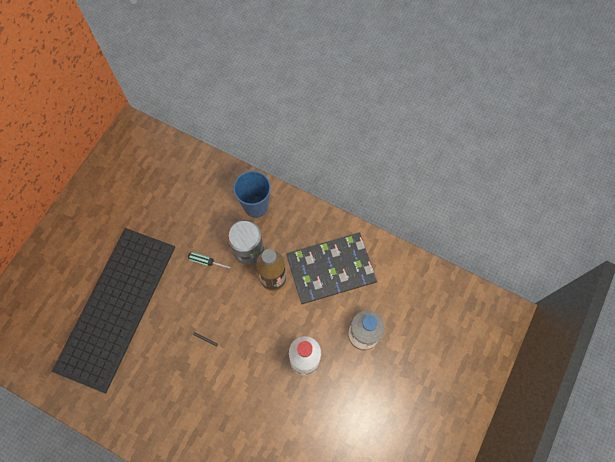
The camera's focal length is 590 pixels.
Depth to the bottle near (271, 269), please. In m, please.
1.23 metres

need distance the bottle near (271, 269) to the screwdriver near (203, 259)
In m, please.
0.22 metres

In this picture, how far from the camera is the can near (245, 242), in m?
1.28 metres

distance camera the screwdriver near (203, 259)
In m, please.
1.36 metres

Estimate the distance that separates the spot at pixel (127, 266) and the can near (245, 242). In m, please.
0.30 metres

